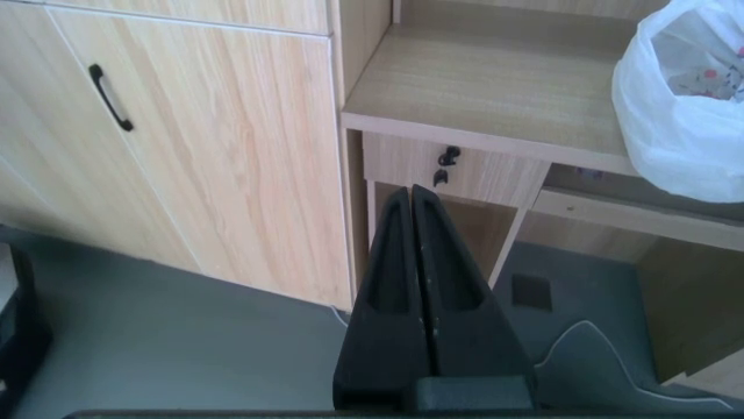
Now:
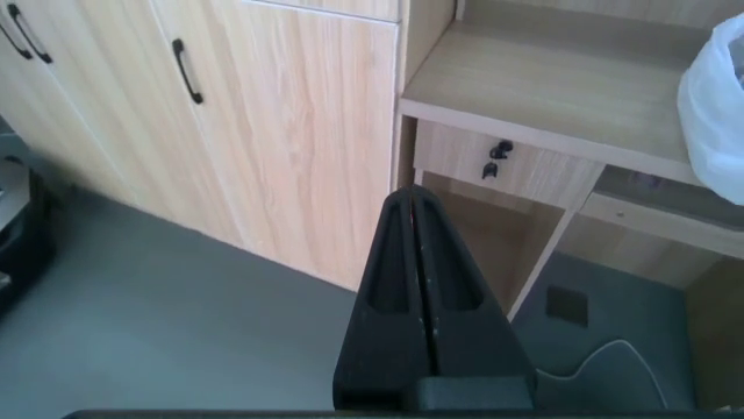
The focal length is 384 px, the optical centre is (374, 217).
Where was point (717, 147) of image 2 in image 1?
[650, 142]
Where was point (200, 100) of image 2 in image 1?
[130, 127]
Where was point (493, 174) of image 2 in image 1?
[444, 180]
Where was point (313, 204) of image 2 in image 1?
[266, 223]
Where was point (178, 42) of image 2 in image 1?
[95, 68]
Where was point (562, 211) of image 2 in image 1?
[515, 209]
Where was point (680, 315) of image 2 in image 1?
[635, 290]
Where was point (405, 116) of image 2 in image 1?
[349, 130]
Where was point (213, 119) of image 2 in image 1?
[147, 146]
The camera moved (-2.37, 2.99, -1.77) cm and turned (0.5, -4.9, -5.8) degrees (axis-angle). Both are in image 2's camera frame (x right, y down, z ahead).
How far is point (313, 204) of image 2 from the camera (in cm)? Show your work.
Same point in image 1: (266, 223)
Lens distortion: small
With the camera's turn undone = (266, 223) rotated by (-0.5, 4.9, 5.8) degrees = (300, 217)
Shift in x = 300 − 313 = -13 px
Pixels from centre = 300 − 374 = -74 px
Depth = (focal length × move right − pixels from centre × move ahead) ÷ shift = (384 × (-2.37) − (-74) × (-1.77)) ÷ (-13) = (-910.08 − 130.98) ÷ (-13) = -1041.06 ÷ (-13) = 80.1 cm
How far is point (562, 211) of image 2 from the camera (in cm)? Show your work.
Same point in image 1: (515, 209)
Lens distortion: small
With the camera's turn undone = (515, 209) rotated by (-0.5, 4.9, 5.8) degrees = (553, 229)
Shift in y = 229 − 211 = 18 px
Pixels from centre = 229 − 217 = 12 px
Depth = (focal length × move down − pixels from centre × move ahead) ÷ shift = (384 × 2.99 − 12 × (-1.77)) ÷ 18 = (1148.16 − (-21.24)) ÷ 18 = 1169.4 ÷ 18 = 65.0 cm
